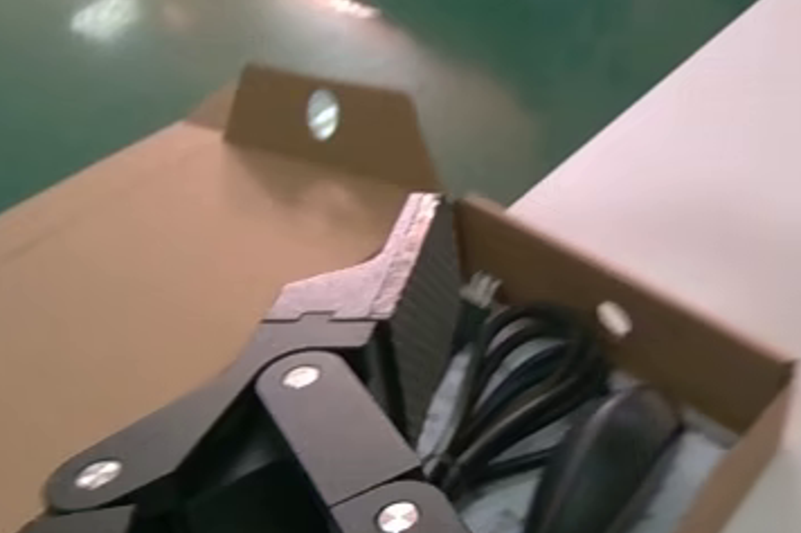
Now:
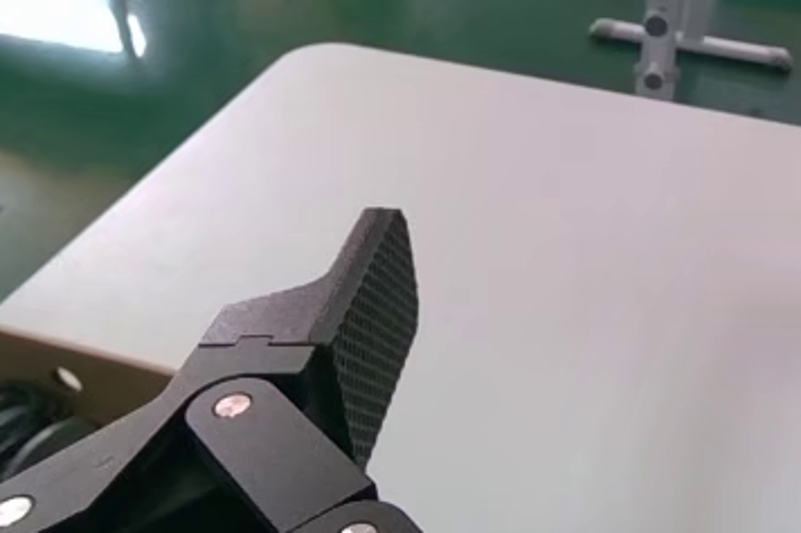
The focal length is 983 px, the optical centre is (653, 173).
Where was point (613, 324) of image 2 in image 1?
out of view
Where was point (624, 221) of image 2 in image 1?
out of view
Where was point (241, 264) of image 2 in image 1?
[775, 204]
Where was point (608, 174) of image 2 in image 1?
out of view
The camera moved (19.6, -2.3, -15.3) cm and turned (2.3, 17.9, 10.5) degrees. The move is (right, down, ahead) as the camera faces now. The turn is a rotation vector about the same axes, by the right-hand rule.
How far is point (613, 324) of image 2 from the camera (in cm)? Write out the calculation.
Same point in image 1: out of view, so can't triangulate
Depth ~ 68.5 cm
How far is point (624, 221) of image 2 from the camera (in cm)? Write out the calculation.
Same point in image 1: out of view, so can't triangulate
Depth ~ 78.8 cm
